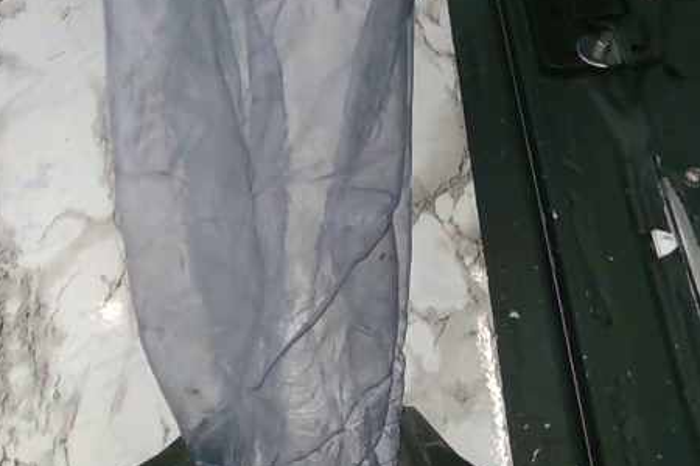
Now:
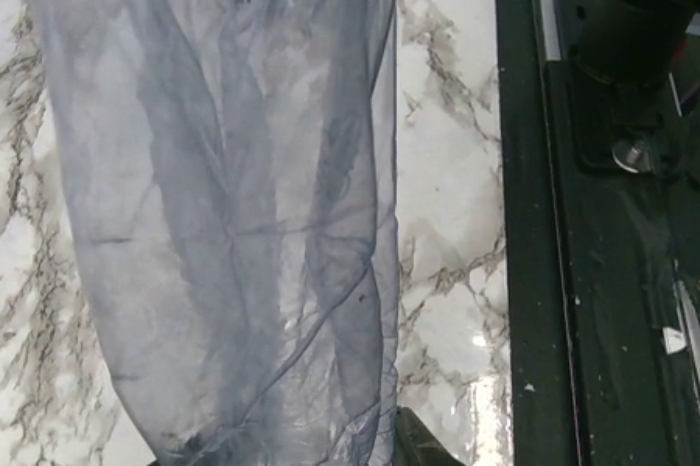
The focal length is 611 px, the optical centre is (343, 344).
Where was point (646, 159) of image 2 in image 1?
[615, 51]
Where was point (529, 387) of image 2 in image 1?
[514, 314]
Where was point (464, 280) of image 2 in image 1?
[430, 209]
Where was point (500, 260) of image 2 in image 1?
[466, 182]
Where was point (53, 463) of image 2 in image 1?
[17, 462]
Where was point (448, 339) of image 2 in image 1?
[419, 274]
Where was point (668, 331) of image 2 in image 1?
[656, 234]
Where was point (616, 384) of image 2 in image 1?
[606, 298]
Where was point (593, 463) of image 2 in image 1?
[589, 385]
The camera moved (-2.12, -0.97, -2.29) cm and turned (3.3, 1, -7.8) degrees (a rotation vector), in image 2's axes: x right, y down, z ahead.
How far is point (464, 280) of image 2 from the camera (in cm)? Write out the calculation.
In image 1: (430, 209)
Lens distortion: small
Without the rotation = (430, 209) rotated by (-3.3, -1, 7.8) degrees = (433, 258)
Disparity in x = 433 - 464 = -31 px
Pixels from centre = 433 - 343 = 90 px
Depth = (focal length * move right - pixels from centre * move ahead) / disparity = (611 * (-2.12) - 90 * (-2.29)) / (-31) = (-1295.32 - (-206.1)) / (-31) = -1089.22 / (-31) = 35.1 cm
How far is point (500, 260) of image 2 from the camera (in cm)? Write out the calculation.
In image 1: (466, 182)
Lens distortion: small
Without the rotation = (466, 182) rotated by (-3.3, -1, 7.8) degrees = (472, 237)
Disparity in x = 472 - 500 = -28 px
Pixels from centre = 472 - 343 = 129 px
Depth = (focal length * move right - pixels from centre * move ahead) / disparity = (611 * (-2.12) - 129 * (-2.29)) / (-28) = (-1295.32 - (-295.41)) / (-28) = -999.91 / (-28) = 35.7 cm
